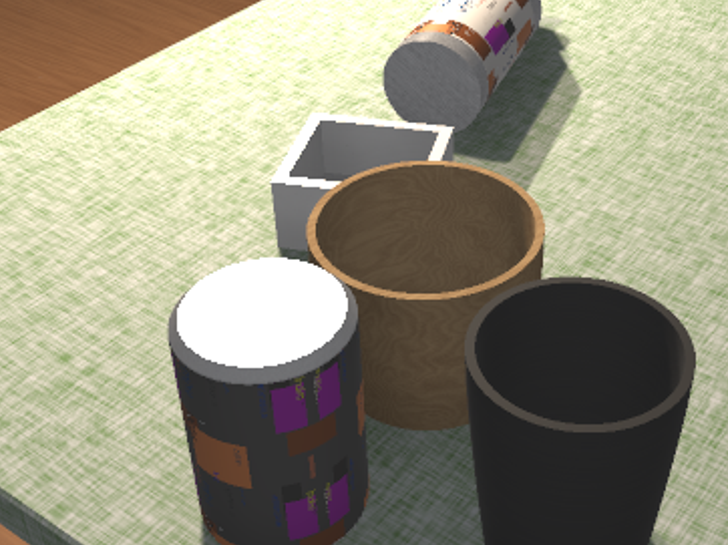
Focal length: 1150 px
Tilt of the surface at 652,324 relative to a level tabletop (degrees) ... 87°
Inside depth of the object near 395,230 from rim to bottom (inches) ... 3.3 inches
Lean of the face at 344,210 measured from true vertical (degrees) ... 0°
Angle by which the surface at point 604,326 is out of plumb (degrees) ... 3°
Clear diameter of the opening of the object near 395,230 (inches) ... 4.0 inches
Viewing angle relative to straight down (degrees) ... 52°
